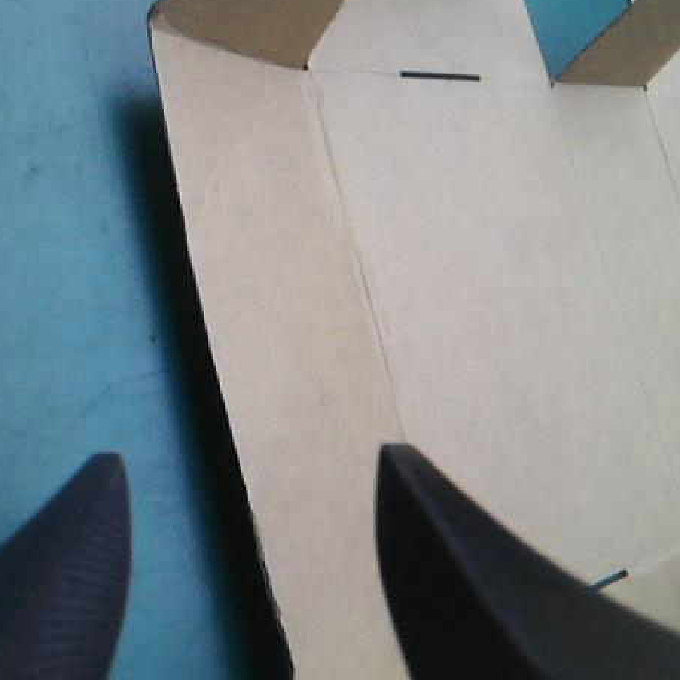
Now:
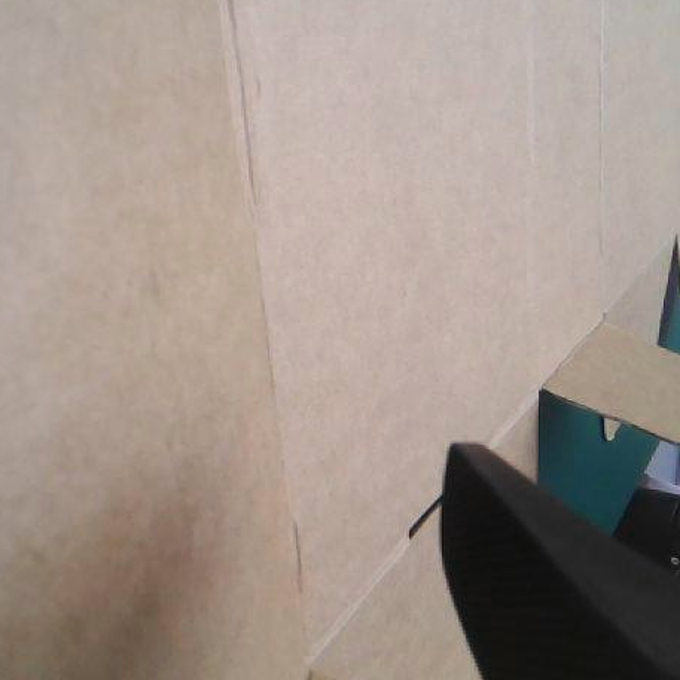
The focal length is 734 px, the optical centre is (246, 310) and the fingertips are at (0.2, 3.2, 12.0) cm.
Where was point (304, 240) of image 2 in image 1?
[426, 401]
